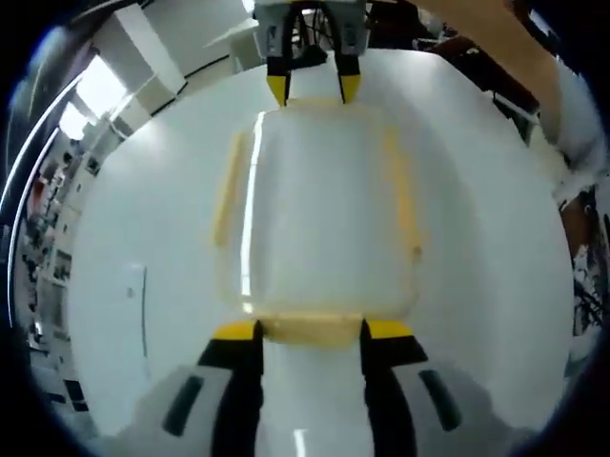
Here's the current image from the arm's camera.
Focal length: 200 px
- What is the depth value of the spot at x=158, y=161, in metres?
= 0.271
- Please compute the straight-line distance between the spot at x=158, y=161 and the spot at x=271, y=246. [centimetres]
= 29.8
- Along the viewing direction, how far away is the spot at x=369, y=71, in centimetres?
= 24.9
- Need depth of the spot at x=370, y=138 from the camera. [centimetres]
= 18.6
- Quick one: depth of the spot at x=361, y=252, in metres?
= 0.143
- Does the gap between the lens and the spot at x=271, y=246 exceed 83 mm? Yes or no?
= Yes.
